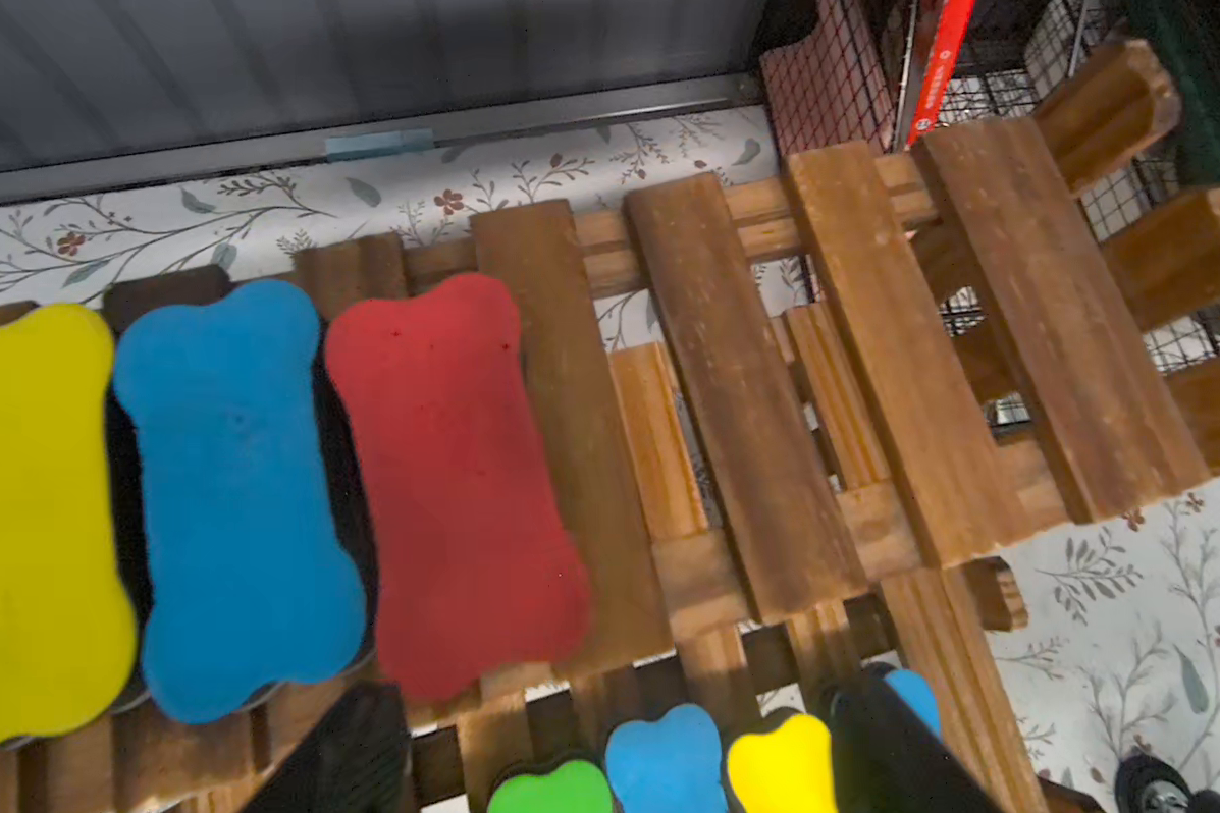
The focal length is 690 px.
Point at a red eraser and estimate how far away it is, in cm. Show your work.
Location: (482, 576)
Edges: (369, 508), (544, 463)
Apparent size = √((544 - 369)² + (508 - 463)²) = 181 px
True size ≈ 3.1 cm
Distance = focal length · true size / apparent size = 690 · 3.1 / 181 = 11.8 cm
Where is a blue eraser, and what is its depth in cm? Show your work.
Location: (258, 589)
Edges: (200, 306), (262, 689)
Apparent size = √((262 - 200)² + (689 - 306)²) = 388 px
True size ≈ 6.7 cm
Distance = focal length · true size / apparent size = 690 · 6.7 / 388 = 11.9 cm
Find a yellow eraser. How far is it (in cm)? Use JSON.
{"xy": [7, 652], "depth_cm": 11.1}
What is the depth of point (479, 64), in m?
0.474
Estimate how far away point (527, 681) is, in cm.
11.9
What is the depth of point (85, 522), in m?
0.119
